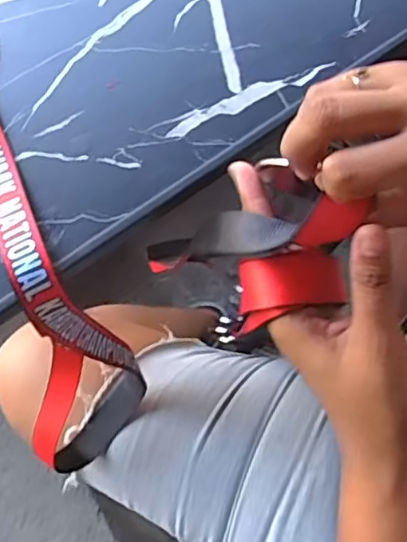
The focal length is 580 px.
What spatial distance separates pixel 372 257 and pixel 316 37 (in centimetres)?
17.2

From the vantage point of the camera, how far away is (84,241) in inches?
14.00

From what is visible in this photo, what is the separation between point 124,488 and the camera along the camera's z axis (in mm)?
541

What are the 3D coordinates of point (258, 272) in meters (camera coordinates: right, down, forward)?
(0.028, -0.002, 0.307)

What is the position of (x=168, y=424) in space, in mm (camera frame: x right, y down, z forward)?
(-30, 121, 529)

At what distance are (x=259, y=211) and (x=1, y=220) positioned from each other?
0.523 feet

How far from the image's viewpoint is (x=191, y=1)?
0.383m

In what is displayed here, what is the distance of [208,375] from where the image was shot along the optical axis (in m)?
0.558

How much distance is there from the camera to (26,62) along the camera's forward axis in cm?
39.1

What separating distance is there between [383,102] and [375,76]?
0.023m

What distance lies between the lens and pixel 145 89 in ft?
1.225

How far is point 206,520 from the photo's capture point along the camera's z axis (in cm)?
53.0

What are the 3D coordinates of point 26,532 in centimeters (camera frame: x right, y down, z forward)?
(-21.9, 30.9, 80.7)

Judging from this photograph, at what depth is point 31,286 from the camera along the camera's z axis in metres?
0.348

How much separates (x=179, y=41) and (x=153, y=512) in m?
0.394

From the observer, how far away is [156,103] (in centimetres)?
37.1

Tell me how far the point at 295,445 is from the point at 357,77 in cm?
33.7
